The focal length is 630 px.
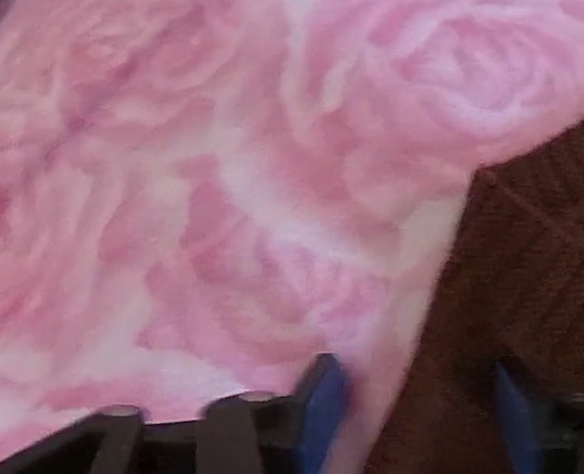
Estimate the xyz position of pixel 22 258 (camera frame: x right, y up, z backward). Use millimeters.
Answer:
(-82, -6, -176)

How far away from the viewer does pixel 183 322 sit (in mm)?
155

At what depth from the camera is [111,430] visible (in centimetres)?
9.3

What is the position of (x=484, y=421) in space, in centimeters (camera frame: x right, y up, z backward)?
(4.0, -4.0, -12.5)

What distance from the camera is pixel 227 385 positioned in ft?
0.481

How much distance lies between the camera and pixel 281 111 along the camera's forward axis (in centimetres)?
16.8

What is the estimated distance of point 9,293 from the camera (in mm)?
173

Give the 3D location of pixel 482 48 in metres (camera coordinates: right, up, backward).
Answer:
(0.050, 0.052, -0.160)

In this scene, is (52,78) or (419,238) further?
(52,78)

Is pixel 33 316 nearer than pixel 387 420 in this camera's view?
No

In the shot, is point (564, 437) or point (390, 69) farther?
point (390, 69)

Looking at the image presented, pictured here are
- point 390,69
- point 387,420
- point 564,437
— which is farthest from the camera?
point 390,69

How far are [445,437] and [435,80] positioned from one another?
0.091m

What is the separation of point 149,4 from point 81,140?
5.1 cm

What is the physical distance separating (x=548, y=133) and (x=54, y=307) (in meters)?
0.141

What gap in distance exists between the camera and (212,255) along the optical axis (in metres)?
0.159

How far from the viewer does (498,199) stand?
0.143 metres

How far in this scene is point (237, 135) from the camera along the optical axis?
169 mm

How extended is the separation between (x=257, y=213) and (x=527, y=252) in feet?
0.221

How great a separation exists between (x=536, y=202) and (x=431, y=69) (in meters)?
0.047

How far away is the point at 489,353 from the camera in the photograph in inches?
5.12

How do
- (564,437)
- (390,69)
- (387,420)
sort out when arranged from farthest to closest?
(390,69) → (387,420) → (564,437)
